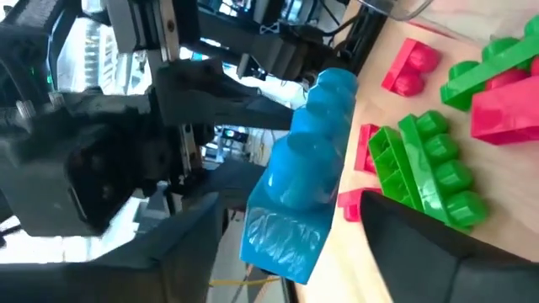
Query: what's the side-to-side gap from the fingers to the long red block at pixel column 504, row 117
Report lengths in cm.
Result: 16.2 right
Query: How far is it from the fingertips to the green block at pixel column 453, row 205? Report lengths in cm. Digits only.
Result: 18.7
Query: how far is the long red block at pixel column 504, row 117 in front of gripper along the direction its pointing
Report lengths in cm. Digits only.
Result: 10.2
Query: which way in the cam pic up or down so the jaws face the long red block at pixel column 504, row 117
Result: up
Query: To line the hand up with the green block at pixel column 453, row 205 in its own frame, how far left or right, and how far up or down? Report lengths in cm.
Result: 14.3 right, then 6.3 down
